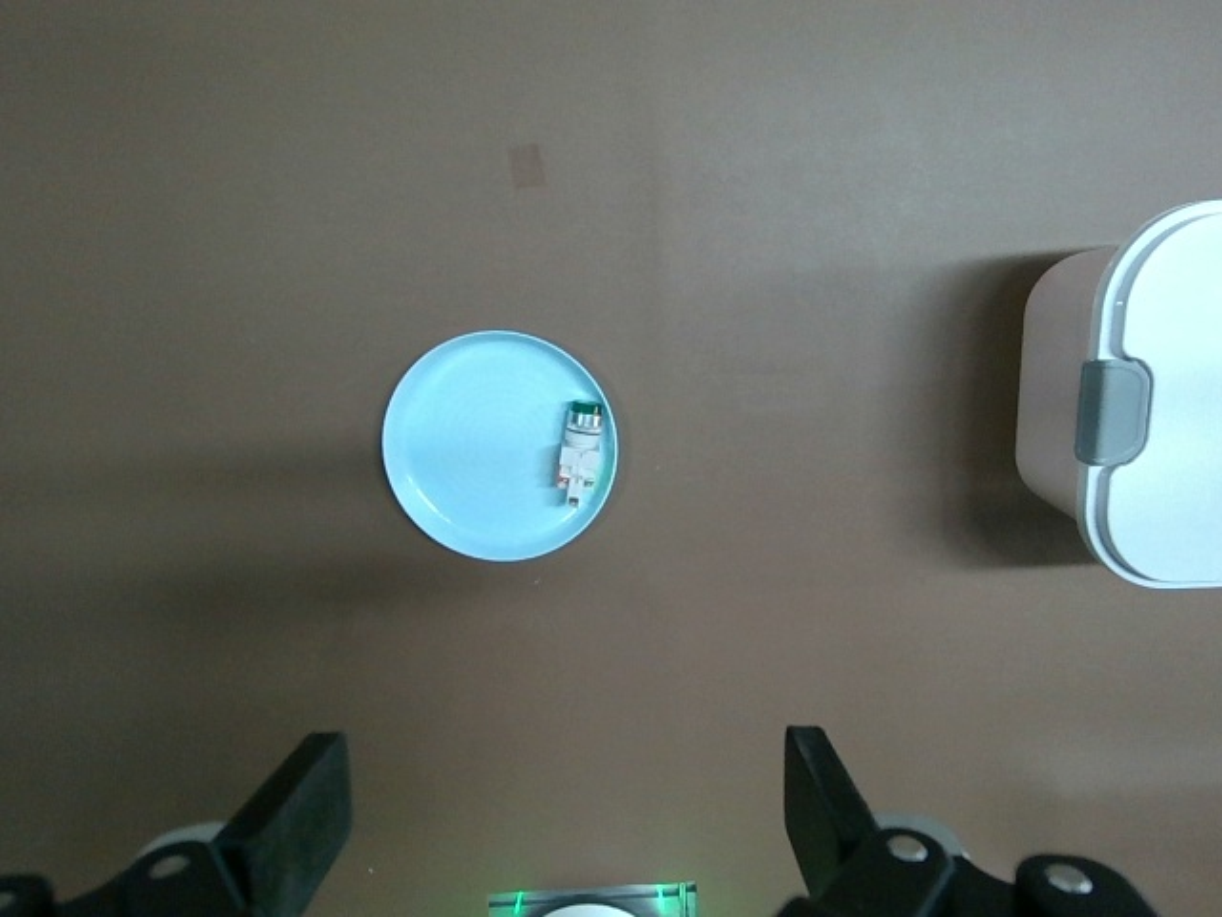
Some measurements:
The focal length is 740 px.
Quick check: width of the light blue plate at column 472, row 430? Approx. 0.185 m
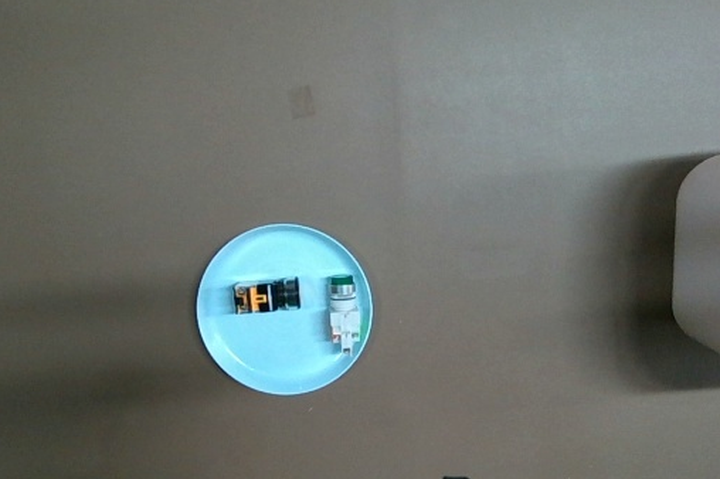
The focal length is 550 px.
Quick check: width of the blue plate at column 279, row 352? Approx. 0.185 m
